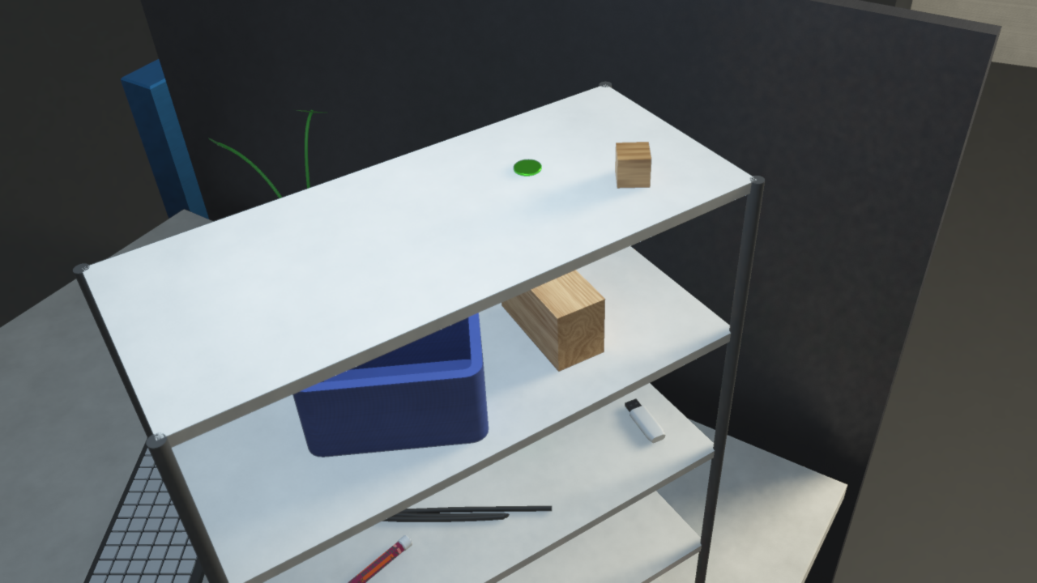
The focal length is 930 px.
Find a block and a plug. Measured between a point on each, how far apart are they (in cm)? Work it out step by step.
Block: pixel (633, 164), depth: about 60.9 cm
Plug: pixel (645, 421), depth: about 81.2 cm
Difference in the image plane: about 20.0 cm
Depth difference = 81.2 - 60.9 = 20.3 cm
Distance = sqrt(difference in the image plane^2 + depth difference^2) = sqrt(20.0^2 + 20.3^2) = 28.5 cm
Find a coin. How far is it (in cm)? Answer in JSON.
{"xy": [527, 168], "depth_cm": 64.2}
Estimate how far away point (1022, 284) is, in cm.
239.4
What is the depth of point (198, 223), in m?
1.589
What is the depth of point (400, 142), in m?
1.281
